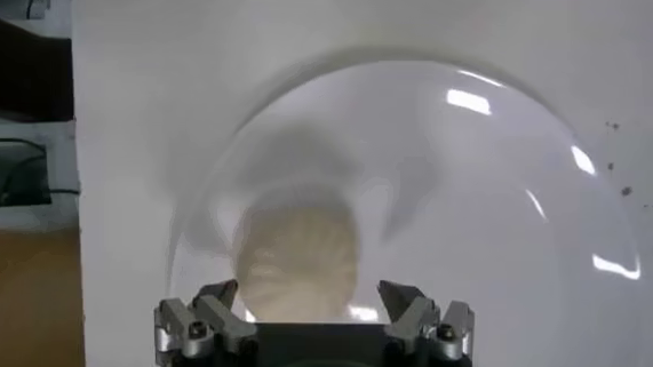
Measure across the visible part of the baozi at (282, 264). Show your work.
Physical span ≈ 8.2 cm
Edges: (236, 264), (356, 264)
Span in pixels = 356 - 236 = 120 px
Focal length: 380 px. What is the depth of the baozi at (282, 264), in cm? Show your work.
Depth = focal length × physical span / span in pixels = 380 × 8.2 / 120 = 26.0 cm
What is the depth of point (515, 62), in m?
0.275
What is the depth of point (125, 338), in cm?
25.4
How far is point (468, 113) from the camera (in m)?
0.252
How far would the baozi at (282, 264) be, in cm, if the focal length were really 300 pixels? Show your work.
Depth = focal length × physical span / span in pixels = 300 × 8.2 / 120 = 20.5 cm
